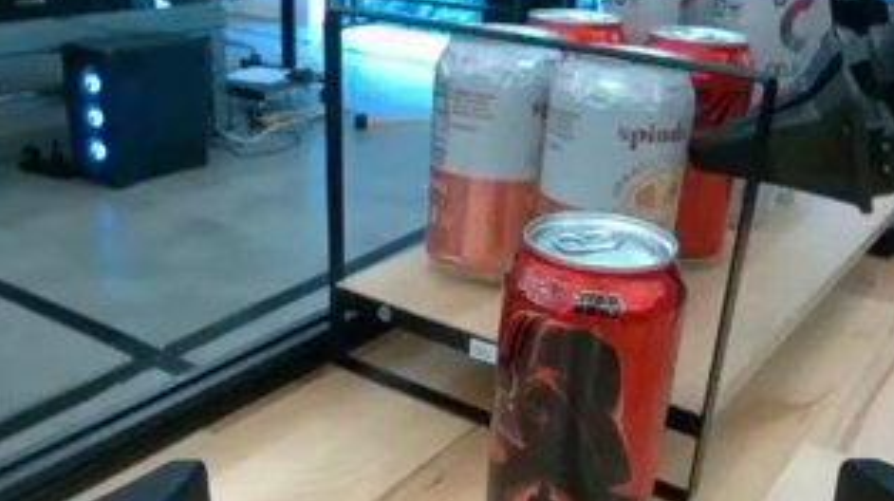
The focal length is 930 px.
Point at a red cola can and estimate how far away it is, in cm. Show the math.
Position in the image: (590, 320)
Opposite edges: (497, 371), (666, 395)
Apparent size = sqrt((666 - 497)^2 + (395 - 371)^2) = 171 px
Physical size ≈ 5.9 cm
Distance = focal length * physical size / apparent size = 930 * 5.9 / 171 = 32.1 cm
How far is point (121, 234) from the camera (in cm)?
292.1
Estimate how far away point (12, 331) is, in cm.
227.3
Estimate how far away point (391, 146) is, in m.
3.495
